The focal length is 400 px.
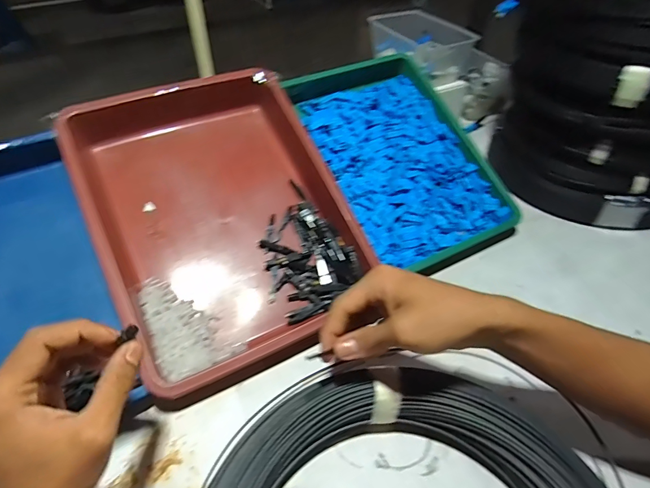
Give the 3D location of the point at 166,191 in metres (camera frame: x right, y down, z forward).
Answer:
(-0.195, -0.065, 0.493)

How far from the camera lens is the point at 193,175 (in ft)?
1.669

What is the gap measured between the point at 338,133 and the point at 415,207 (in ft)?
0.492

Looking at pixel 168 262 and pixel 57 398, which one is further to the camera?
pixel 168 262

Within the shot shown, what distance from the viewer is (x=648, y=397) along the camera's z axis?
0.903 ft

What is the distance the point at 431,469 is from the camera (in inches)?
13.42

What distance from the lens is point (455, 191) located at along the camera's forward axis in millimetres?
555

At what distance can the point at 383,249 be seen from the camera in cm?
49.6

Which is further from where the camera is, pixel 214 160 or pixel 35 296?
pixel 214 160

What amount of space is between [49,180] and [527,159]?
0.626 metres

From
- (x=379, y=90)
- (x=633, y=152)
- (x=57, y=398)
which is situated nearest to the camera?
(x=57, y=398)

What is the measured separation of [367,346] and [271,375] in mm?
151

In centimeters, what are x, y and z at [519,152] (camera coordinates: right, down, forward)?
(28.9, -13.6, 59.1)

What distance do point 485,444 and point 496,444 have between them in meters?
0.011

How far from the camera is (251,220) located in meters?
0.497

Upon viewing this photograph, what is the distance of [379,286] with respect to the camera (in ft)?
1.000

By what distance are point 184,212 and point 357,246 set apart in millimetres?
215

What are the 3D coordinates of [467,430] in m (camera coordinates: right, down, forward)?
(0.119, 0.155, 0.328)

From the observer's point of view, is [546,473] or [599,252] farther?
[599,252]

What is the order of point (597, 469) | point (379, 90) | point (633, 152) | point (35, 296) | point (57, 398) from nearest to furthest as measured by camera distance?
point (57, 398) → point (597, 469) → point (35, 296) → point (633, 152) → point (379, 90)

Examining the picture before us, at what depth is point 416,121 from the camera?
0.586 m

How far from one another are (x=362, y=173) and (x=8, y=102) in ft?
7.894

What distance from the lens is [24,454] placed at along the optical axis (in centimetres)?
22.2
